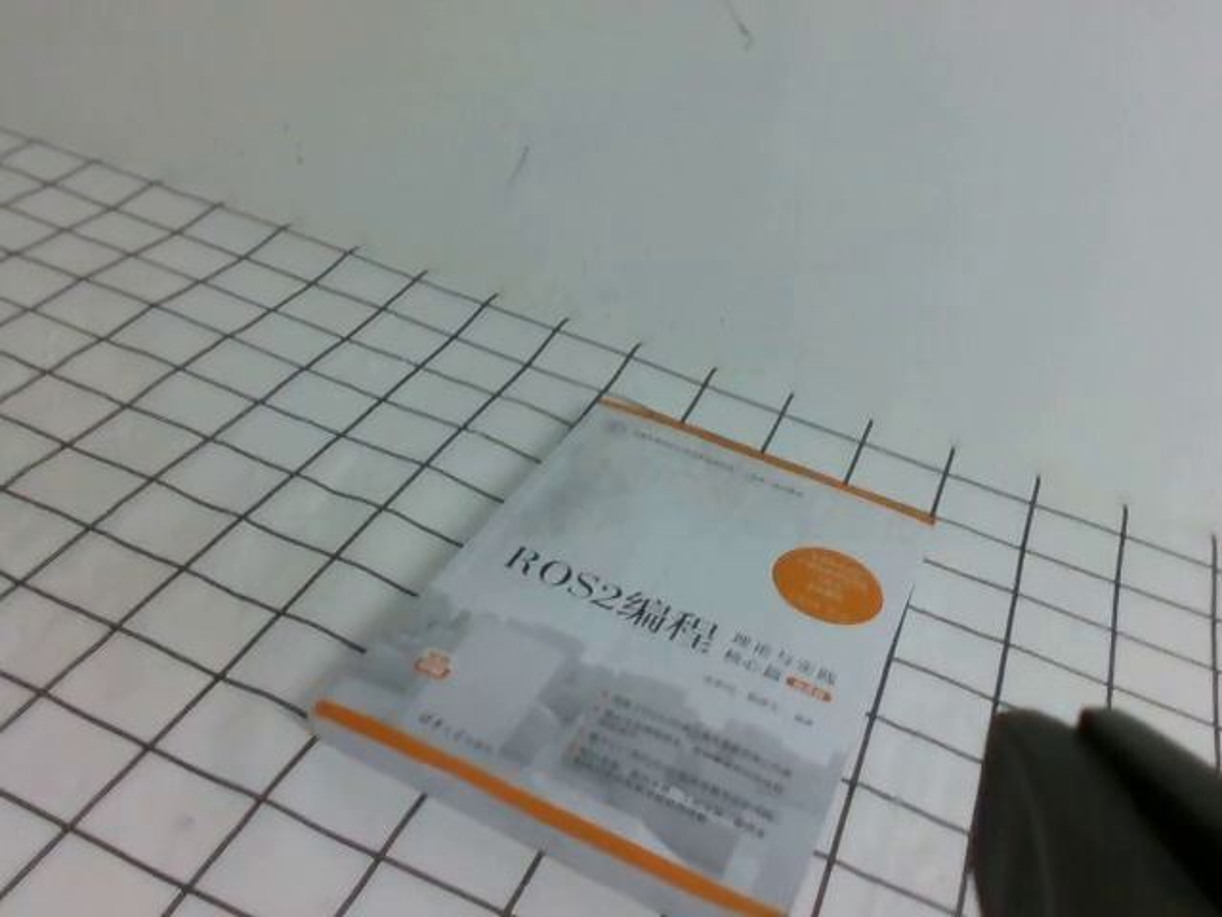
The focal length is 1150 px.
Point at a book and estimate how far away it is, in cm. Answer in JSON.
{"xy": [652, 671], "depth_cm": 47.6}
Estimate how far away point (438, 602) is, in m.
0.49
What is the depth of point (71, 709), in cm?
43.4
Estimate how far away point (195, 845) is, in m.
0.40
